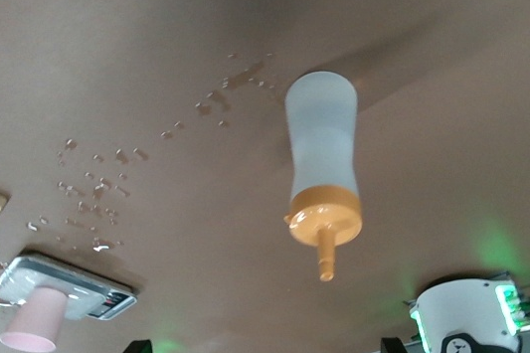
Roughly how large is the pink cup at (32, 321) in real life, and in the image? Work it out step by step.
True size: about 9.9 cm
Endpoints: (25, 350), (42, 286)
Size in pixels = sqrt((42 - 25)^2 + (350 - 286)^2) = 66 px
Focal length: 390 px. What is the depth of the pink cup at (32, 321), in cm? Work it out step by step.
Depth = focal length * true size / size in pixels = 390 * 9.9 / 66 = 58.5 cm
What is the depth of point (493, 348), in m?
0.568
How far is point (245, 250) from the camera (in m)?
0.601
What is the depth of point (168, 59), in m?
0.356
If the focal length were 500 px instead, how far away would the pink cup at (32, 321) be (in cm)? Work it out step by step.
Depth = focal length * true size / size in pixels = 500 * 9.9 / 66 = 75.0 cm
